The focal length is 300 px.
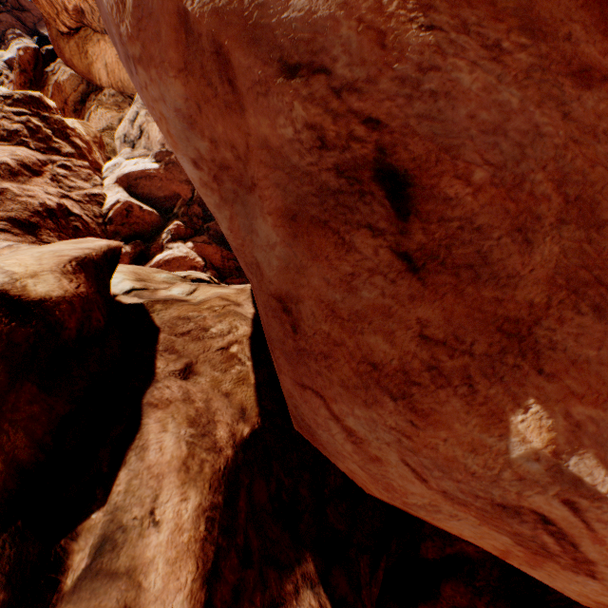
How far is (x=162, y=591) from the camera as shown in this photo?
3.74 meters

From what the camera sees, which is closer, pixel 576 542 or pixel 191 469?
pixel 576 542

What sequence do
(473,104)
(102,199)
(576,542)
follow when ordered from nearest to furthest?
(473,104), (576,542), (102,199)

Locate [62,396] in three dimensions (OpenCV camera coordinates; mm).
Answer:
(-3514, 1346, 4418)

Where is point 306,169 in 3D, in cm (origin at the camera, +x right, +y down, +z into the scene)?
(2, -140, 317)

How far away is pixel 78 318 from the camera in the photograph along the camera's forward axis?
481cm

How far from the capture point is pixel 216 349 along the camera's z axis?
7.04 m

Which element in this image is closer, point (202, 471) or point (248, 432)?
point (202, 471)

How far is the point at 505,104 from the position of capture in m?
2.38

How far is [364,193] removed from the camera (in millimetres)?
3027

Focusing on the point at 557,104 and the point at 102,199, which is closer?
the point at 557,104

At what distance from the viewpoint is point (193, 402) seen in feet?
19.3

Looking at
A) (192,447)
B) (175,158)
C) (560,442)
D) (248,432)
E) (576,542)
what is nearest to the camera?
(560,442)

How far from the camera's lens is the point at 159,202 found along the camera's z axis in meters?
22.3

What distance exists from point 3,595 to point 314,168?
5423 millimetres

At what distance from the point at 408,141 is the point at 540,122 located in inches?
40.5

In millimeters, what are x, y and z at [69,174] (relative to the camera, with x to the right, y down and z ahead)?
(-15828, -8765, 20547)

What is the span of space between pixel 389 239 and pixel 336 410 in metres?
2.23

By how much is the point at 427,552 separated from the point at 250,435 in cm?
697

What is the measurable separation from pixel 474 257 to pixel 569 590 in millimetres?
3784

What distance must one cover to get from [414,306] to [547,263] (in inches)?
43.7

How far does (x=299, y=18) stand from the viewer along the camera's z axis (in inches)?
94.3

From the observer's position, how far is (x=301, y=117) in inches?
101
